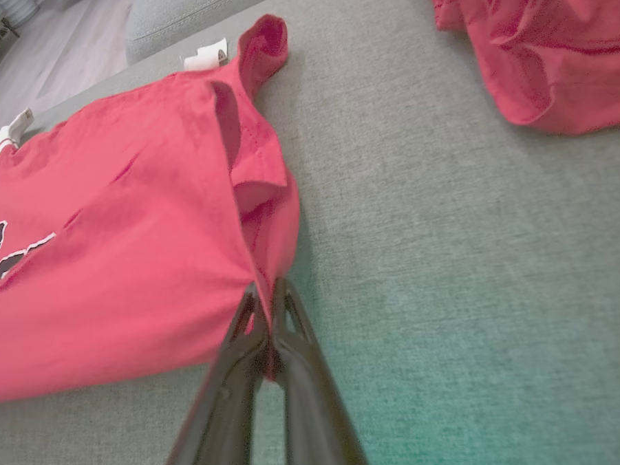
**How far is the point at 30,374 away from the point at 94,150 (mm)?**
161

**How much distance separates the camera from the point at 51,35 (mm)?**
1943

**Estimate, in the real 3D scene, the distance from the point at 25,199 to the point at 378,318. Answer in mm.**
263

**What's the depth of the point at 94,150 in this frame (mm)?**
232

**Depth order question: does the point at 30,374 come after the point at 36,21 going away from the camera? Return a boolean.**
False

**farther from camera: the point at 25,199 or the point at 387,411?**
point at 25,199

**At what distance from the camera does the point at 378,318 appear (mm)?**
131

